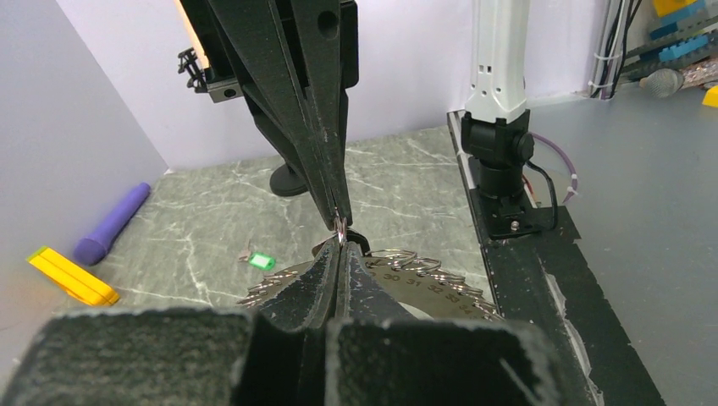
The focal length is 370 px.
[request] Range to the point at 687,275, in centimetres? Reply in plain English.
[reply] The z-distance from the camera to the point at 687,275 is 40.7 centimetres.
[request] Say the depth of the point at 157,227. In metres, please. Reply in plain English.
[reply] The point at 157,227 lies at roughly 0.731 metres from the camera.
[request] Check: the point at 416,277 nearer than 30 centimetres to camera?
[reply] yes
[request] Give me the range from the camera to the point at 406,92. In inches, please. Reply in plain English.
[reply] The estimated depth of the point at 406,92 from the camera is 30.7 inches.
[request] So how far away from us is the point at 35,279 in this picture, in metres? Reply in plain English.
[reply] Along the camera's viewing axis, the point at 35,279 is 0.599 metres out.
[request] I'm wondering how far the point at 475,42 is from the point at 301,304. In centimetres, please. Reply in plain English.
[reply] The point at 301,304 and the point at 475,42 are 43.4 centimetres apart.
